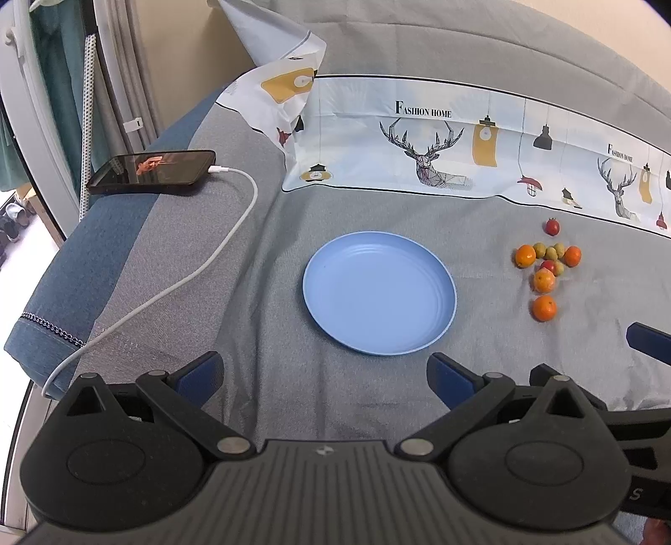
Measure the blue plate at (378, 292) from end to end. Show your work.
Real size ≈ 19.7 cm
Endpoints: (303, 293), (456, 293)
Size in pixels = 456 − 303 = 153 px
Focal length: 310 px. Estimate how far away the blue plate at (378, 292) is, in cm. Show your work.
Depth = focal length × real size ÷ size in pixels = 310 × 19.7 ÷ 153 = 39.9 cm
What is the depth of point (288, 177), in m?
0.595
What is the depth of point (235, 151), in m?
0.378
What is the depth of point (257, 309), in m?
0.377
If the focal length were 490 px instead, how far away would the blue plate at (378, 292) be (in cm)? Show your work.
Depth = focal length × real size ÷ size in pixels = 490 × 19.7 ÷ 153 = 63.1 cm
